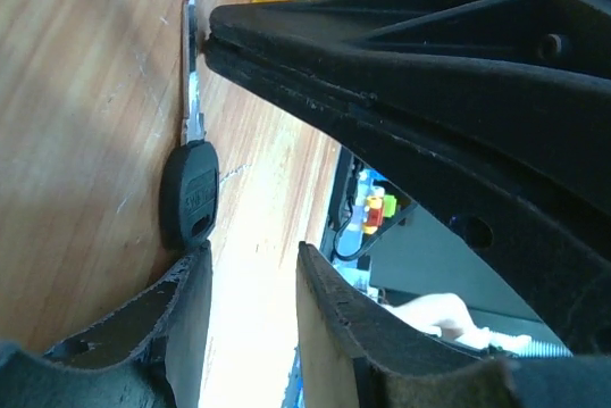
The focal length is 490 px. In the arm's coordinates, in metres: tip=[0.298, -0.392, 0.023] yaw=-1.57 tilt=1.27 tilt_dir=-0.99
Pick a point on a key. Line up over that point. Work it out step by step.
Key: at (190, 174)
Going straight down, the gripper lands at: (202, 239)
Offset right in the image ≈ -0.021 m
Offset up in the image ≈ 0.028 m
Image right, in the arm's axes = (cos(yaw), sin(yaw)) = (cos(-1.57), sin(-1.57)) = (0.001, -1.000)
Image up, in the arm's axes = (-sin(yaw), cos(yaw)) = (1.000, 0.001)
Move = offset right · image right + offset up · image up = -0.021 · (0.001, -1.000) + 0.028 · (1.000, 0.001) = (0.028, 0.021) m
Goal = tip + move = (0.298, -0.392) + (0.028, 0.021) = (0.326, -0.371) m
Distance to move = √(0.028² + 0.021²) = 0.035 m
Already lined up (within 0.02 m)? 0.035 ≥ 0.02, so no
